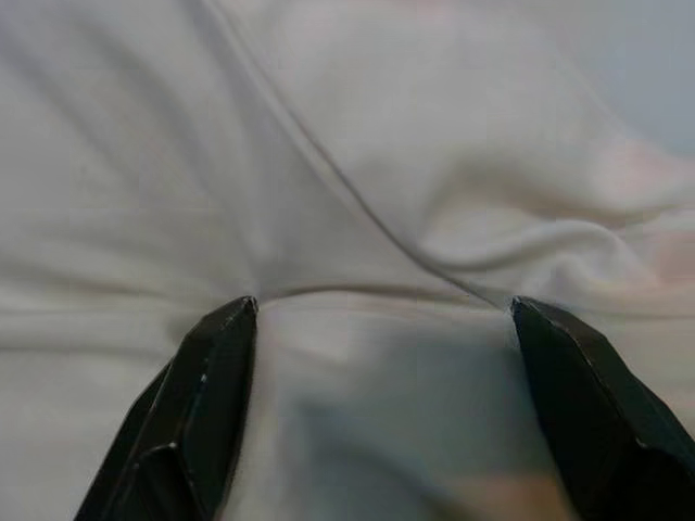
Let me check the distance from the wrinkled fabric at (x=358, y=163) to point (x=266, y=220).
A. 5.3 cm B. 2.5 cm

B

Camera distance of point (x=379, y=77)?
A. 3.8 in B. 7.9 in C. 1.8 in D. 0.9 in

A

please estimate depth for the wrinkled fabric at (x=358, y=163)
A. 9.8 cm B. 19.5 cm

A

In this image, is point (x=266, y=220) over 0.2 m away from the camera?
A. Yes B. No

B

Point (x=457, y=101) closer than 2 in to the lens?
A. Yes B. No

B

